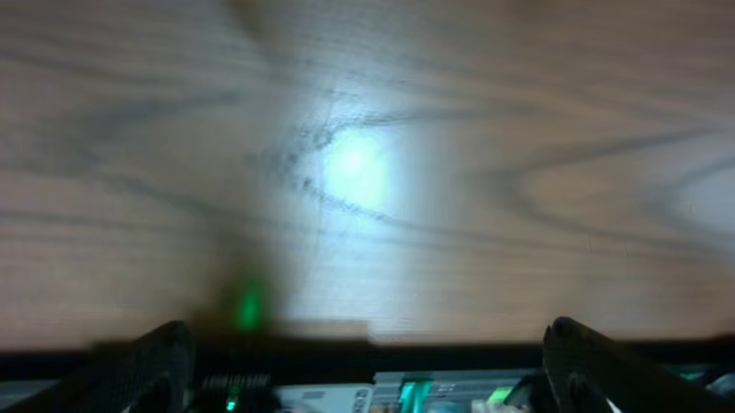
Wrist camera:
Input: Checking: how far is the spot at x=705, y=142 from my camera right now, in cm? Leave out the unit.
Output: 18.6
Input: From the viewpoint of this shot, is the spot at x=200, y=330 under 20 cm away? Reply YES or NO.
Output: NO.
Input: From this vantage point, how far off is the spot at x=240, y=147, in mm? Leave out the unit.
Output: 165
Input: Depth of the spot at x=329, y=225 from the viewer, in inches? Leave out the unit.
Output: 7.9
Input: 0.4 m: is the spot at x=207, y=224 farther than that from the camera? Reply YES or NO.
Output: NO.
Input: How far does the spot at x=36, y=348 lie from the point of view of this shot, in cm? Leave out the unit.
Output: 25.3
